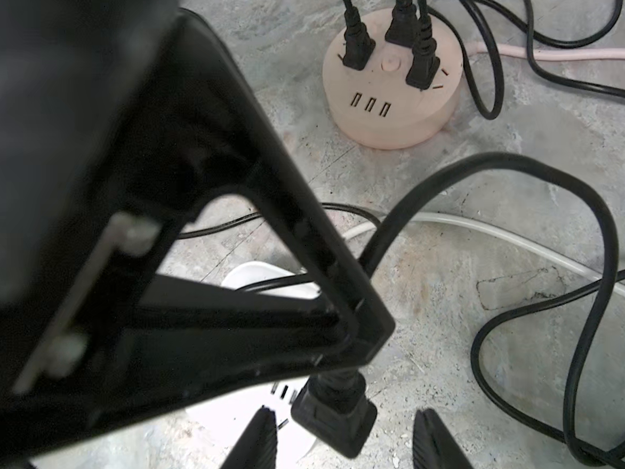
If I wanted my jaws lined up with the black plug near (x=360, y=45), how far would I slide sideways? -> Right: 0.5 in.
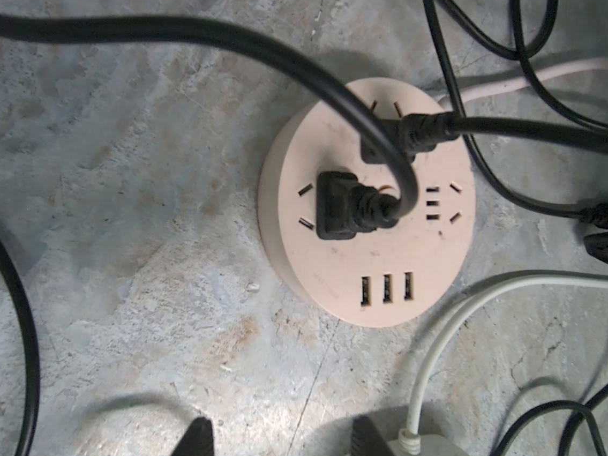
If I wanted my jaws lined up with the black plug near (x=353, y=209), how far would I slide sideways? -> Right: 1.1 in.
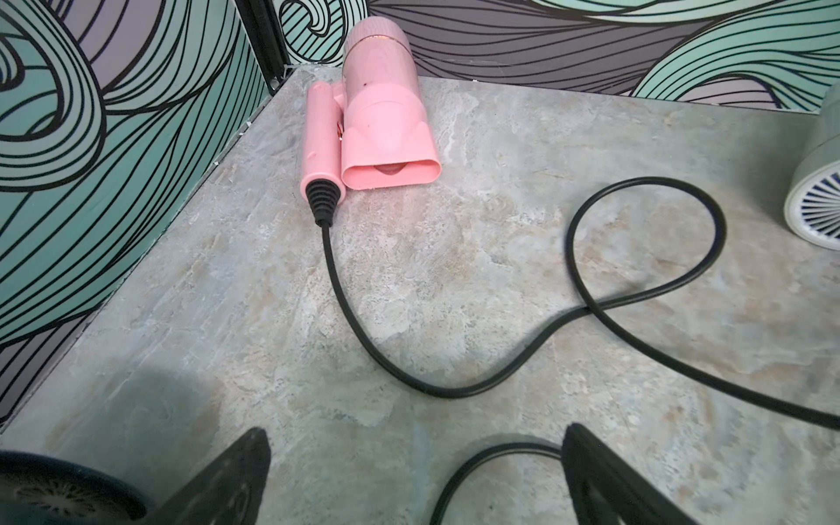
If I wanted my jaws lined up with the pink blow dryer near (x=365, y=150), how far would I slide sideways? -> Left: 1.4 in.
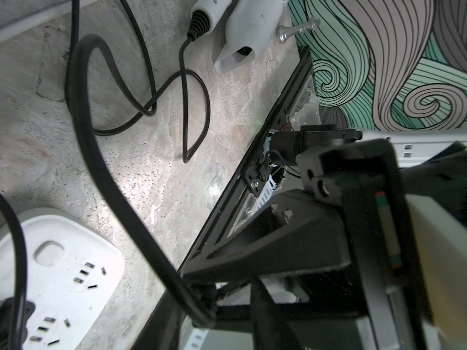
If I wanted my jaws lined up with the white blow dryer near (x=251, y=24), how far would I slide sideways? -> Right: 1.8 in.
